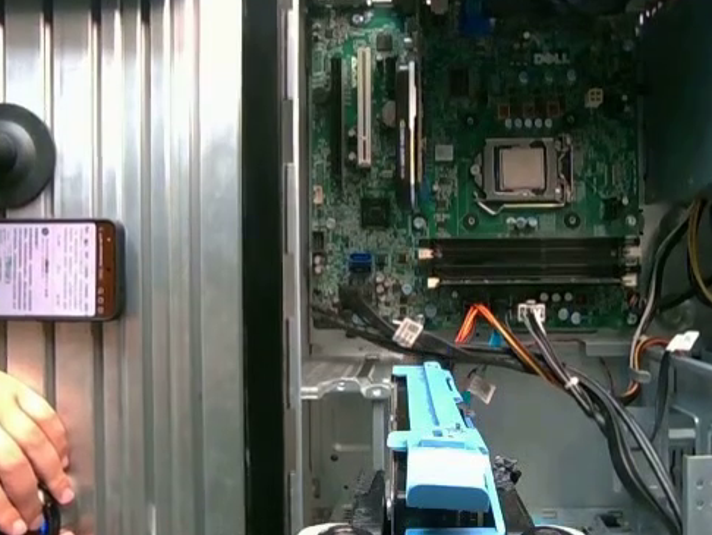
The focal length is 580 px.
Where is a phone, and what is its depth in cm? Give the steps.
Pixel: (46, 270)
Edge pixels: (27, 220), (27, 318)
Apparent size = 318 - 220 = 98 px
Real size ~ 7.7 cm
Distance = focal length * real size / apparent size = 580 * 7.7 / 98 = 45.6 cm
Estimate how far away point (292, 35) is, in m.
0.285
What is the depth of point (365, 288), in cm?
43.1
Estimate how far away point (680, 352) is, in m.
0.358
